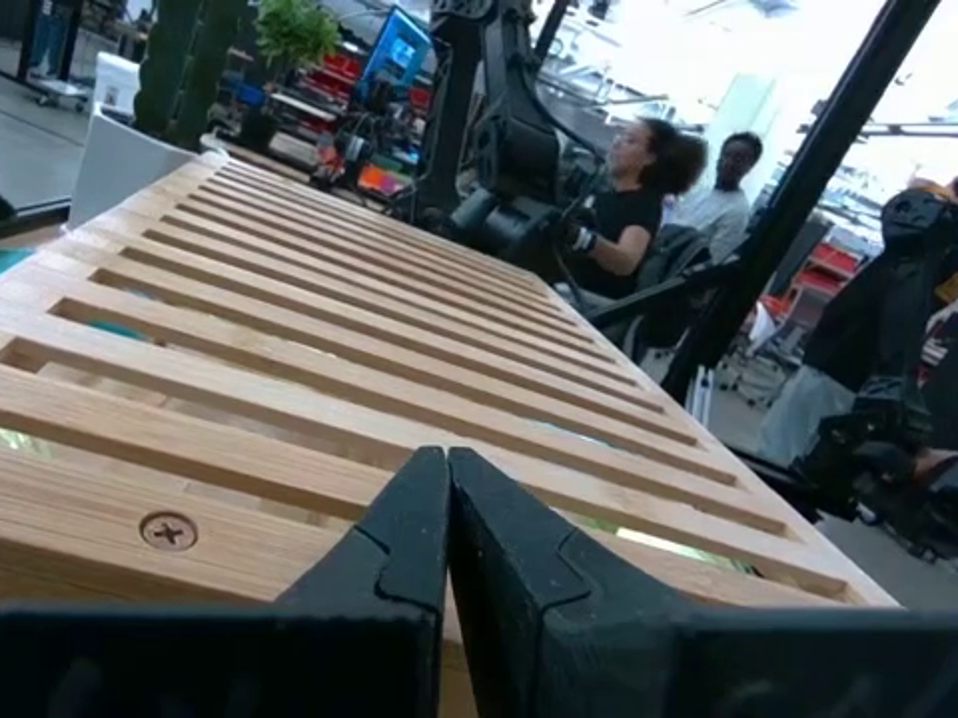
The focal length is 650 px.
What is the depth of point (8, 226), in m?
0.61
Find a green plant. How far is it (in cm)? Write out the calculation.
Location: (298, 32)
Opposite edges: (258, 39), (338, 39)
Size in the image = 338 - 258 = 80 px
Real size ≈ 22.5 cm
Distance = focal length × real size / size in the image = 650 × 22.5 / 80 = 182.8 cm
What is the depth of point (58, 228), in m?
0.68
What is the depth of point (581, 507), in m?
0.17
